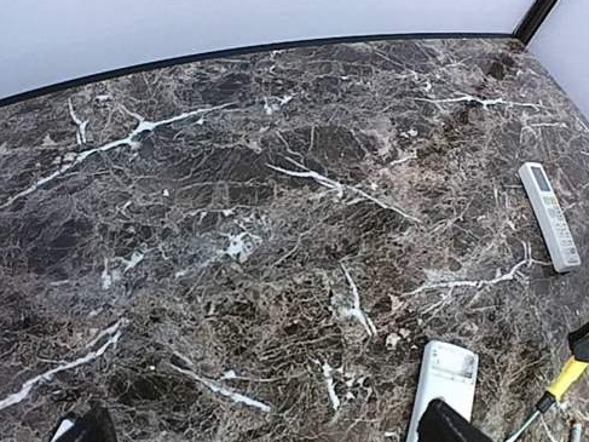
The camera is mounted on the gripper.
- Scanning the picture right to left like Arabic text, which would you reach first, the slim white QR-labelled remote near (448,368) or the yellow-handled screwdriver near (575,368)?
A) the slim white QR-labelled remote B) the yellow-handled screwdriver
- B) the yellow-handled screwdriver
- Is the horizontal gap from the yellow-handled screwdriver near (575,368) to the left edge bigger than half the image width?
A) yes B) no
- A) yes
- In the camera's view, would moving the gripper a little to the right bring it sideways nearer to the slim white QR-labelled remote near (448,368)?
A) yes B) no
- A) yes
